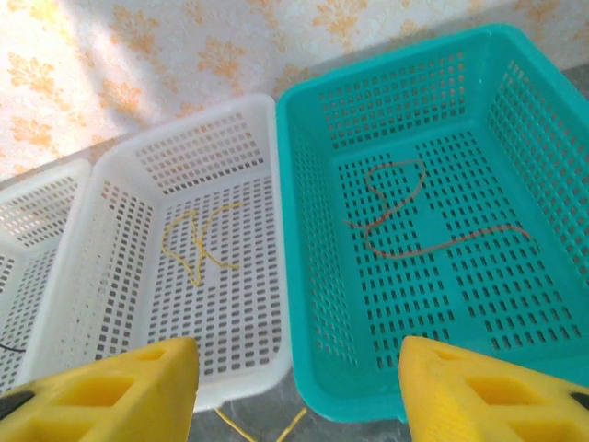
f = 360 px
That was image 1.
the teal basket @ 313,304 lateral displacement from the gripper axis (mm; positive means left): -11
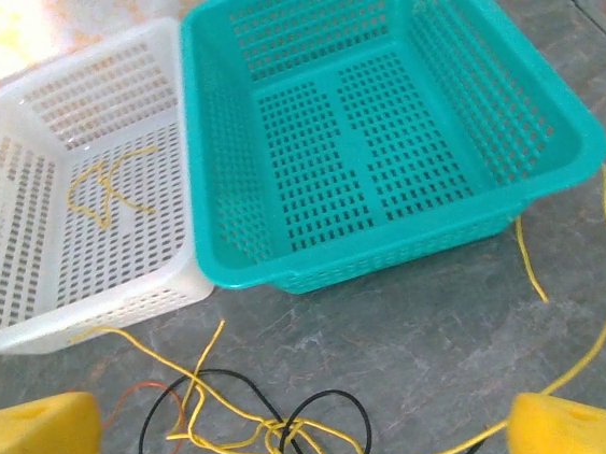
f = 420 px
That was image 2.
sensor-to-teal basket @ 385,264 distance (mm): 338
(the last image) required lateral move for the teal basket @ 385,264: right
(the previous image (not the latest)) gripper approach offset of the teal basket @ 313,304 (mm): 157
